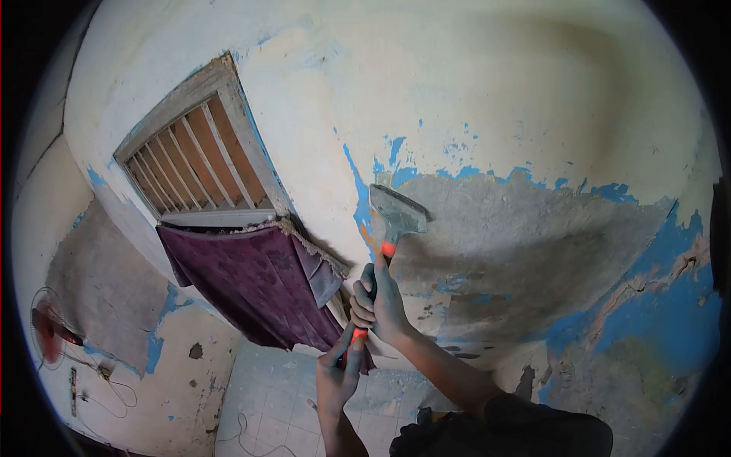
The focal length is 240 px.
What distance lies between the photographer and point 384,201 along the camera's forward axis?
330 millimetres

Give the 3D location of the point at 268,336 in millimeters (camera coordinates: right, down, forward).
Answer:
(-574, 556, 1136)

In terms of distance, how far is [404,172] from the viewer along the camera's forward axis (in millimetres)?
310

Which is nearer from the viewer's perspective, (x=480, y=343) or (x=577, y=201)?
(x=577, y=201)

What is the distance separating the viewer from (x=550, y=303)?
54.9cm

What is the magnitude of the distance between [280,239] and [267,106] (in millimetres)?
273

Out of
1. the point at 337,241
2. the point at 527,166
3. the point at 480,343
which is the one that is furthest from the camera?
the point at 480,343

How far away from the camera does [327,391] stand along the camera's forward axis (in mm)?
292

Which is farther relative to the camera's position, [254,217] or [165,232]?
[165,232]

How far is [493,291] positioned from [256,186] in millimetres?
601

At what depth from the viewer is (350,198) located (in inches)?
14.13

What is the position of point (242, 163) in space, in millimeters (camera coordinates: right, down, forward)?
(-245, -141, 383)

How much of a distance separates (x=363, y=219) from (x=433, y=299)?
0.333 m

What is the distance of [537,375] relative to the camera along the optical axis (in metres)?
0.797

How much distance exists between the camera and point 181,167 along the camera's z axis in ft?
1.345

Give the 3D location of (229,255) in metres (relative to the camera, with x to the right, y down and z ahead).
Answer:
(-0.410, 0.054, 0.590)

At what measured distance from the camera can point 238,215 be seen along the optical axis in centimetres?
47.2

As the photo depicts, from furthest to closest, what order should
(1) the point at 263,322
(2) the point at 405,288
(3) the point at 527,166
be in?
(1) the point at 263,322 > (2) the point at 405,288 > (3) the point at 527,166

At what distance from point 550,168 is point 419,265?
0.314 m

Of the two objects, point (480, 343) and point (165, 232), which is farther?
point (480, 343)

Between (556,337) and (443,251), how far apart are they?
2.846 ft

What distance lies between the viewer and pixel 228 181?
1.471 ft

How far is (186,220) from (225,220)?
0.210 metres
